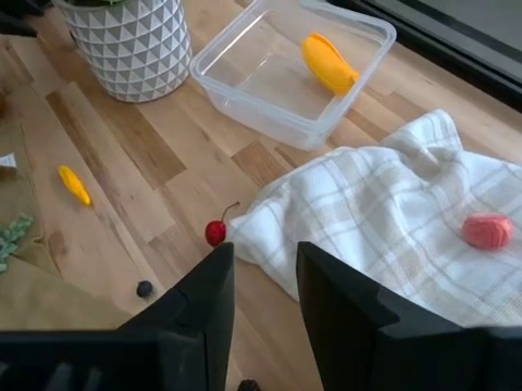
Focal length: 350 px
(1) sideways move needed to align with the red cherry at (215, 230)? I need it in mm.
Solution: 29 to the left
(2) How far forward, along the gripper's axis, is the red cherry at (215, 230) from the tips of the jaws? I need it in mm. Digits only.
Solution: 195
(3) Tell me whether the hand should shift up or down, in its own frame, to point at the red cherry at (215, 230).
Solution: down
